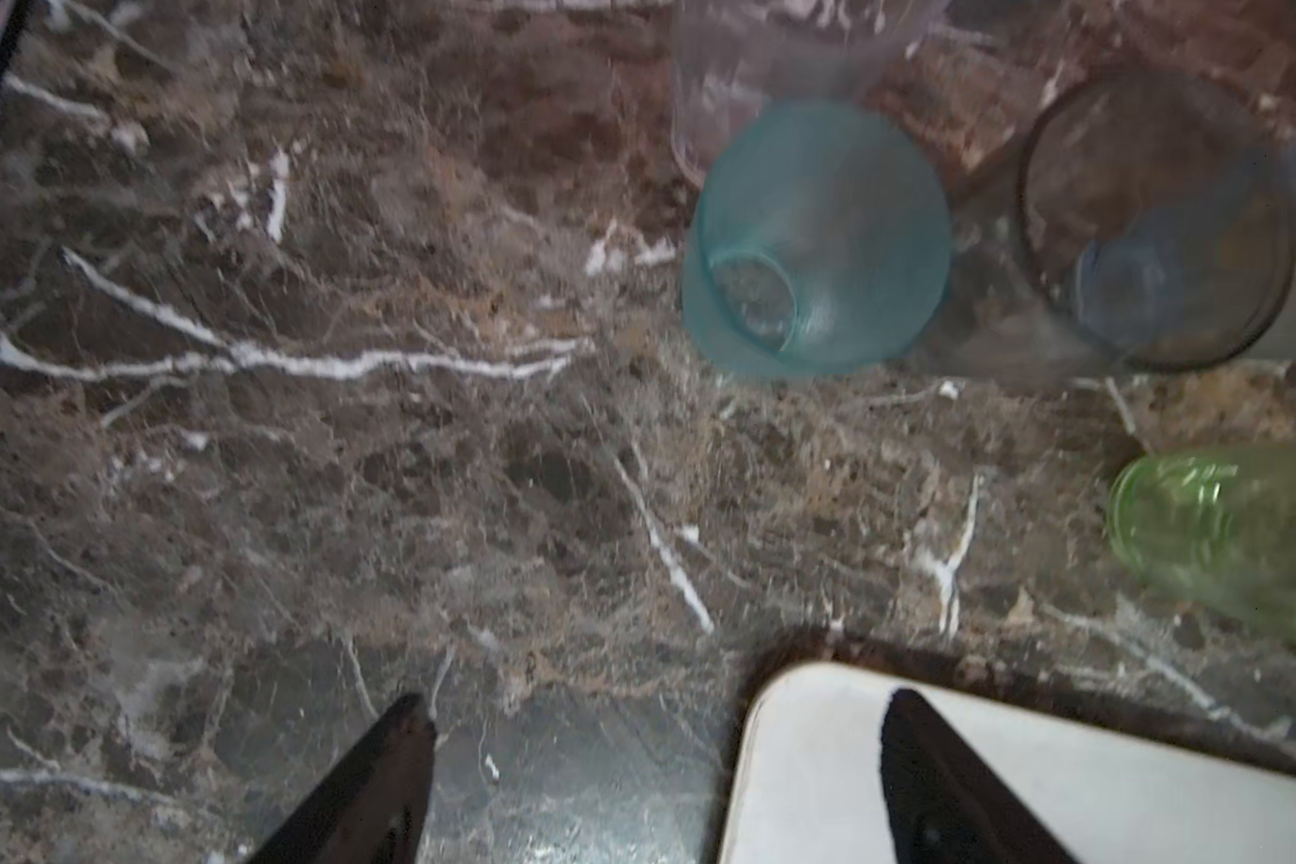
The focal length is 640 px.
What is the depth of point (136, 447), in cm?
27.5
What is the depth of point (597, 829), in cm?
27.2
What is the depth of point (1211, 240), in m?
0.182
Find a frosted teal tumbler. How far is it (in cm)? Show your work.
Location: (824, 273)
Edge pixels: (690, 239), (950, 239)
Span in pixels = 950 - 690 = 260 px
Actual span ~ 8.1 cm
Depth = focal length * actual span / span in pixels = 640 * 8.1 / 260 = 19.9 cm
